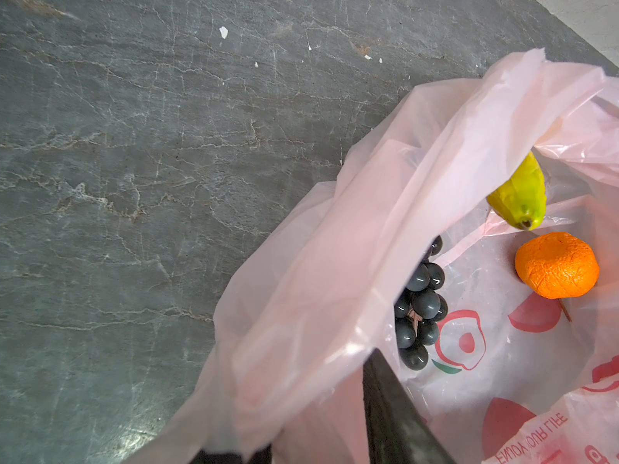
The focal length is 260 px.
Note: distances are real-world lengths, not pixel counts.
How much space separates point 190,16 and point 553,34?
1.619 ft

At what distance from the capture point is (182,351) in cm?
15.8

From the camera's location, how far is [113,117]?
0.173 metres

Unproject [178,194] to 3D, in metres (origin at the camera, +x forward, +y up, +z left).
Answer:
(0.174, 0.023, 0.085)

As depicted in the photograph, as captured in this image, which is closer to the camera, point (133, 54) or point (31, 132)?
point (31, 132)

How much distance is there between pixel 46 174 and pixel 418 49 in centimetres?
32.6

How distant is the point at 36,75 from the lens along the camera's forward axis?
0.166m

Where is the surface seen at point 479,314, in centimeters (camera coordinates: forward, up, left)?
(21.7, -6.5, -14.6)

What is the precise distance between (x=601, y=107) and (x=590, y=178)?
8.6cm

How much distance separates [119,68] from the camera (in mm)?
180

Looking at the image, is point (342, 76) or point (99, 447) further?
point (342, 76)

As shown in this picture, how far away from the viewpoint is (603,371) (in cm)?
19.7

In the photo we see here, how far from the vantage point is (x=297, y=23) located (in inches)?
9.00

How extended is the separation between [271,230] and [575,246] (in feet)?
0.822

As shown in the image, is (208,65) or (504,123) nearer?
(504,123)

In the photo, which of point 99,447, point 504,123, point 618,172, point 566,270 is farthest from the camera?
point 566,270

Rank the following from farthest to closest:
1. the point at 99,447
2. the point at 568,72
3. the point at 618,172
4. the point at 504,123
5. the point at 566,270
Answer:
the point at 566,270, the point at 618,172, the point at 99,447, the point at 568,72, the point at 504,123

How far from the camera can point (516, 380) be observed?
0.692 feet

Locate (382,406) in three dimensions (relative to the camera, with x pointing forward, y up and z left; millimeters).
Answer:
(69, -43, -19)

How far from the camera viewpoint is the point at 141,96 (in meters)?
0.180

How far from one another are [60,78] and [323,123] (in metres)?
0.174

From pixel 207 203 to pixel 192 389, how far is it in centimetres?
10.4

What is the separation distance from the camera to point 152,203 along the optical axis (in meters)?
0.169
